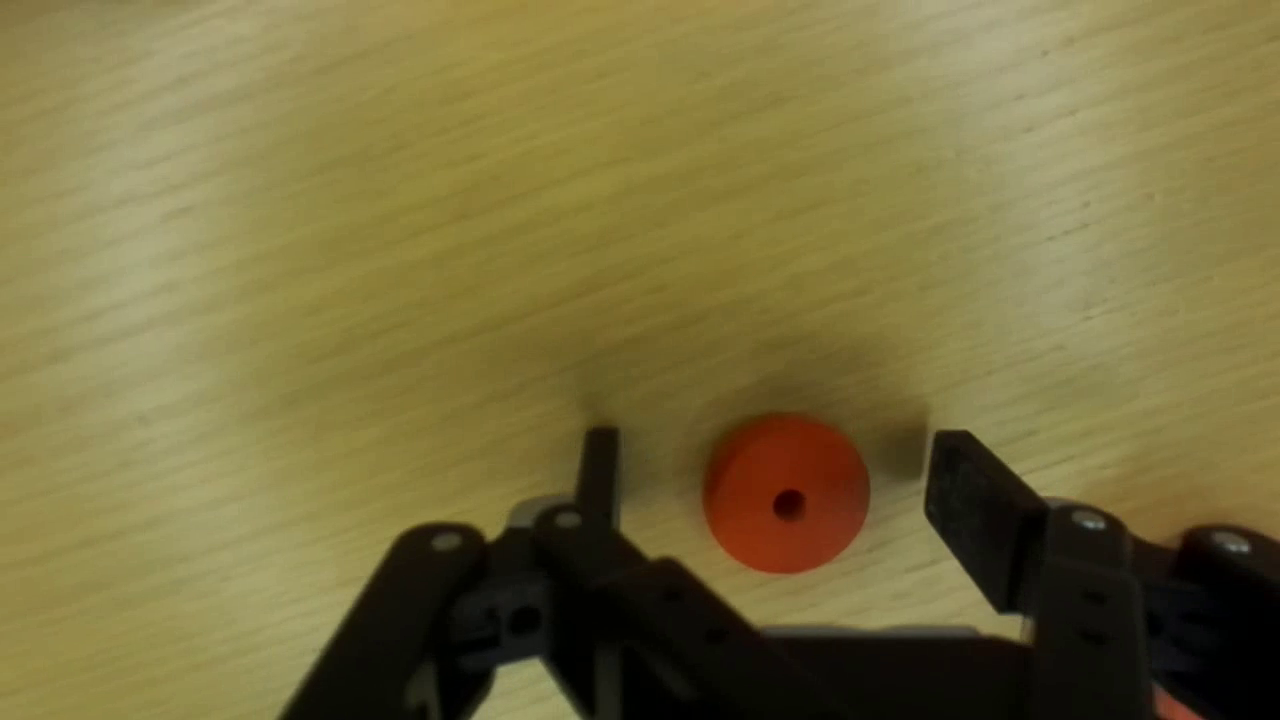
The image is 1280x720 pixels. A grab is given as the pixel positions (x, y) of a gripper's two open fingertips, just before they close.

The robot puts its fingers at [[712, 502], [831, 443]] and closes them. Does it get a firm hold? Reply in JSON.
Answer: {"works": false, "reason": "too_narrow"}

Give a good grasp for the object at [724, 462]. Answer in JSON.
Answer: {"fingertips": [[667, 547], [899, 428]]}

